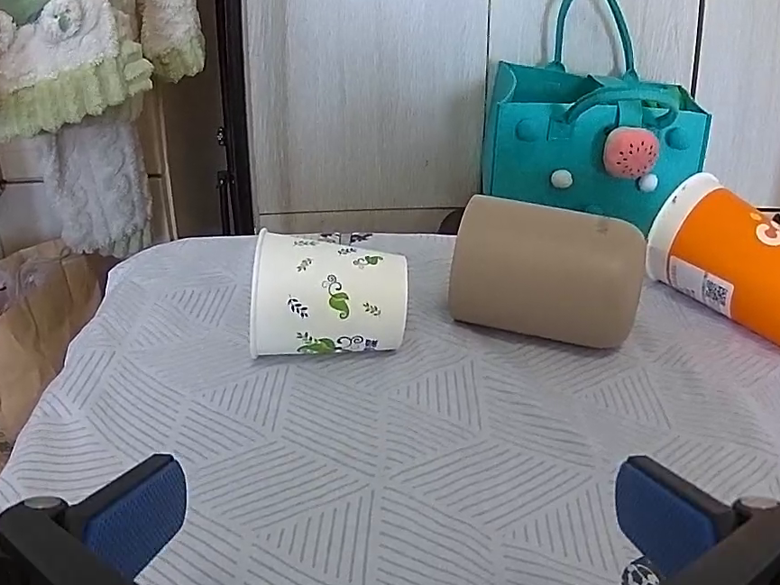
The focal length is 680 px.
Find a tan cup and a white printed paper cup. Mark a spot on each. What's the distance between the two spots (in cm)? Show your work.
Tan cup: at (532, 270), depth ~ 36.2 cm
White printed paper cup: at (317, 295), depth ~ 34.4 cm
Offset in the image plane ~ 11.5 cm
Depth offset = 36.2 - 34.4 = 1.8 cm
Straight-line distance = sqrt(offset in the image plane**2 + depth offset**2) = sqrt(11.5**2 + 1.8**2) = 11.6 cm
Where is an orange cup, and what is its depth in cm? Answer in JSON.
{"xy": [708, 245], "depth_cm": 40.2}
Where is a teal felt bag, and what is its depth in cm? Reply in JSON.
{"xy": [553, 120], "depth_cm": 79.4}
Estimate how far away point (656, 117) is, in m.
0.795
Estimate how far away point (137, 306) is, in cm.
40.7
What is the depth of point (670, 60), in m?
0.966
